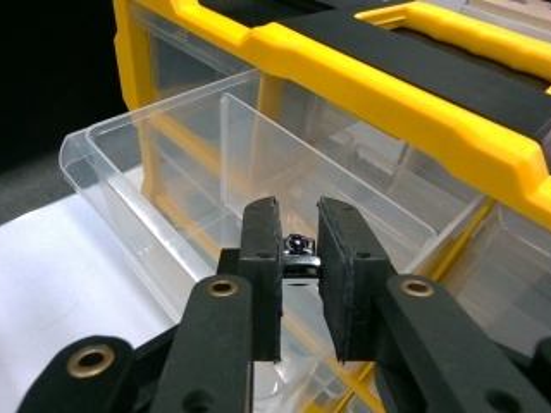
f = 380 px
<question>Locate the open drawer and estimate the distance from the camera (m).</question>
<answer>(247, 172), 0.194 m</answer>
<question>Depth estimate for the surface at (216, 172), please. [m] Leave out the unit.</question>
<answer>0.209</answer>
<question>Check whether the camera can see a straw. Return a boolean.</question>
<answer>false</answer>
